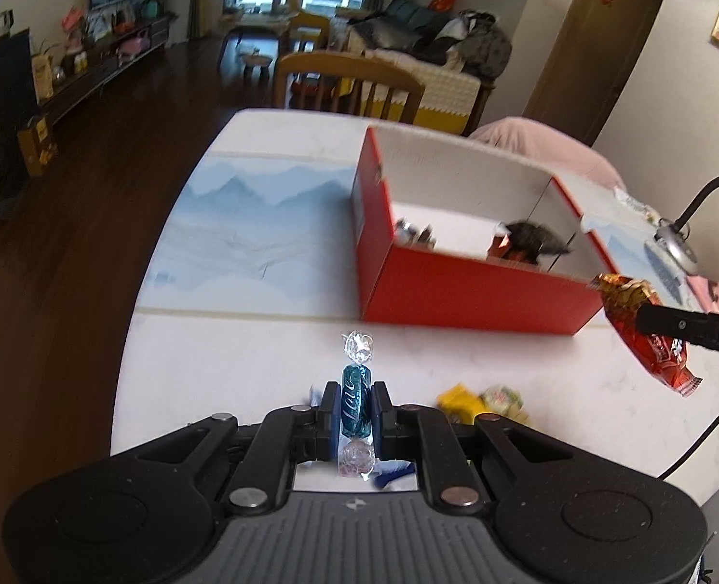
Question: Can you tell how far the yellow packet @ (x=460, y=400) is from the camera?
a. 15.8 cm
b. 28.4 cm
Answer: b. 28.4 cm

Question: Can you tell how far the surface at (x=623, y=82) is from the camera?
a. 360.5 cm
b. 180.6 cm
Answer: b. 180.6 cm

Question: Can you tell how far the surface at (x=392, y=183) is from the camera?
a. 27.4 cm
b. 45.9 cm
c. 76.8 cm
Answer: b. 45.9 cm

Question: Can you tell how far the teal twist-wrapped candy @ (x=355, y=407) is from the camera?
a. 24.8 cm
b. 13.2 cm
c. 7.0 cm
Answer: b. 13.2 cm

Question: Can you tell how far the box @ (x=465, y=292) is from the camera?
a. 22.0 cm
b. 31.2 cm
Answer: b. 31.2 cm

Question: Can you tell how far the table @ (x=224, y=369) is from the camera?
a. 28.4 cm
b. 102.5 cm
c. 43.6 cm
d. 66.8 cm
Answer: a. 28.4 cm

